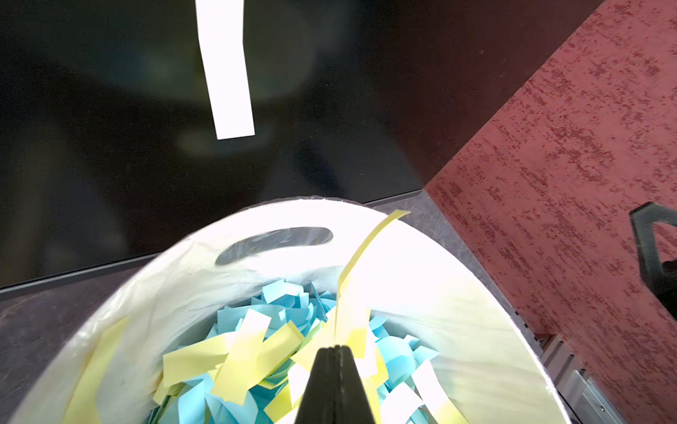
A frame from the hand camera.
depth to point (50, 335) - 31 cm
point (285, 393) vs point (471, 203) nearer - point (285, 393)
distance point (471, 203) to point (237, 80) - 72 cm
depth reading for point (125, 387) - 14 cm
